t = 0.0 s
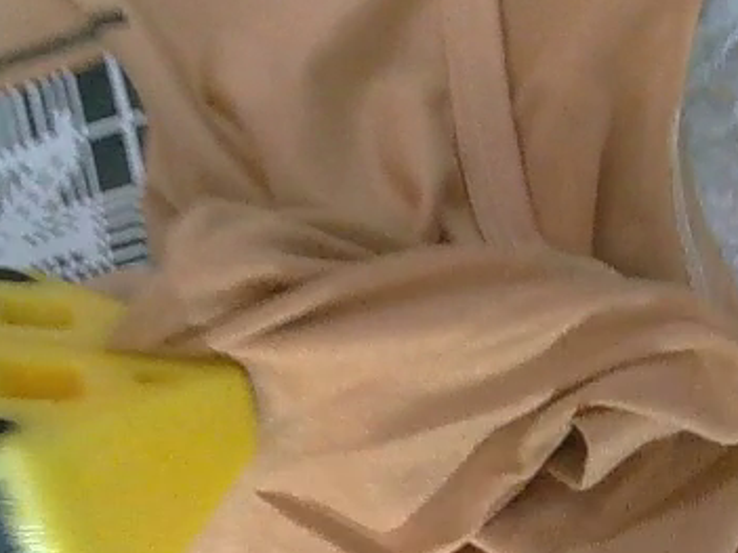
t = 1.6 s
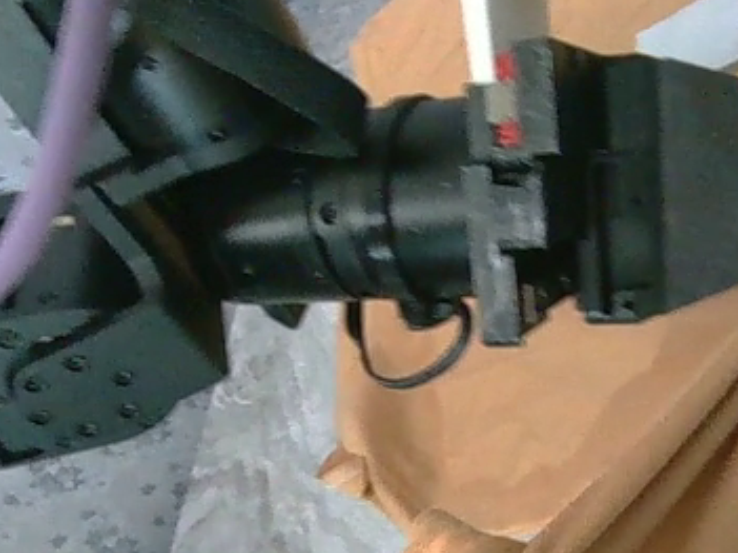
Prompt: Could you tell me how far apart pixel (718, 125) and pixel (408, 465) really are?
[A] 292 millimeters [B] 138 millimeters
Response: [A] 292 millimeters

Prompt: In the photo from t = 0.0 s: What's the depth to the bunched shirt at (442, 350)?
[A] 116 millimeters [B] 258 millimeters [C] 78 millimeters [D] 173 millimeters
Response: [A] 116 millimeters

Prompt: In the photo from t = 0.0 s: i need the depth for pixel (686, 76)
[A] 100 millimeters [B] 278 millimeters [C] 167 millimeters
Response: [C] 167 millimeters

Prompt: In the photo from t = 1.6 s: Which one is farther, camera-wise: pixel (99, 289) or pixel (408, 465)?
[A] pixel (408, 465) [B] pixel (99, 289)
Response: [A] pixel (408, 465)

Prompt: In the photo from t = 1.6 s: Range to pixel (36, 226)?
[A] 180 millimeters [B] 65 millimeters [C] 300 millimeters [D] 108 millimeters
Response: [A] 180 millimeters

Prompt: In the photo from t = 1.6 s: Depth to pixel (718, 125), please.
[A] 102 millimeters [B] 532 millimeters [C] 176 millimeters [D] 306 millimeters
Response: [C] 176 millimeters

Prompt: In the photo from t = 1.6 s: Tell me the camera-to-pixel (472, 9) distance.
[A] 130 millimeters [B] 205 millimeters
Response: [B] 205 millimeters

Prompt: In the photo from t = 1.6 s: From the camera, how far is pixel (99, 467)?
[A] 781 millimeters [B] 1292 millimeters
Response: [A] 781 millimeters

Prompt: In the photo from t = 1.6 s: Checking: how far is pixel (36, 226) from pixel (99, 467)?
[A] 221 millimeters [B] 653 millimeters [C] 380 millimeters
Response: [B] 653 millimeters

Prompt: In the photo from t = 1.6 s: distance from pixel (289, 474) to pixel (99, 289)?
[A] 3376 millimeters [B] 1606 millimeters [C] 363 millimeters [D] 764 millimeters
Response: [C] 363 millimeters

